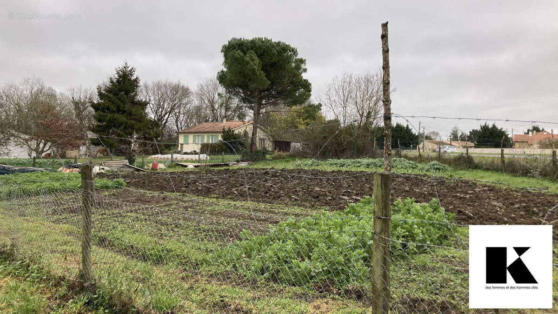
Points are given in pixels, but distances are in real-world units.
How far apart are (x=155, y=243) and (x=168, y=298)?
5.95 ft

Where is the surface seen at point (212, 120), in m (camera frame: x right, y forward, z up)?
(-9.53, 44.09, 5.25)

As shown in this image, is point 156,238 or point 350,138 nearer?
point 156,238

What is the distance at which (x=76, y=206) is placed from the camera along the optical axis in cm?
761

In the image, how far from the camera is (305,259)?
3822 millimetres

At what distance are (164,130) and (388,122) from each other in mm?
39475

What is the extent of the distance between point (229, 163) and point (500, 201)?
1707 centimetres

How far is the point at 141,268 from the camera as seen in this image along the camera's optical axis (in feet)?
12.5

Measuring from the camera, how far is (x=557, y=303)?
293cm

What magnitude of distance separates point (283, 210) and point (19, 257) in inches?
209

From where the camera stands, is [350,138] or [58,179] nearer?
[58,179]

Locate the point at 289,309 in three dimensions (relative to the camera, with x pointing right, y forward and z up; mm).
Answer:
(98, 2896, -1427)

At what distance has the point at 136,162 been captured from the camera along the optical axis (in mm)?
23969

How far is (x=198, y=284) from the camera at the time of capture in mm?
3469

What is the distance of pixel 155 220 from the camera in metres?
6.54

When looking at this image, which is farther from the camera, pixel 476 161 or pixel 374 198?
pixel 476 161

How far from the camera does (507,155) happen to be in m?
17.4

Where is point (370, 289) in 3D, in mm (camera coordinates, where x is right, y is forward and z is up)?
(955, 3209, -1373)

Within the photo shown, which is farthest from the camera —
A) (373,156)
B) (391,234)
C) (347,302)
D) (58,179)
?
(373,156)

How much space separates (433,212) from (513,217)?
2.68 m

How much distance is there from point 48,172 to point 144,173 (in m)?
4.39

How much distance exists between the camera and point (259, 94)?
92.7 ft

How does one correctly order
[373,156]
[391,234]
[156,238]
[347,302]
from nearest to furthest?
[347,302]
[391,234]
[156,238]
[373,156]
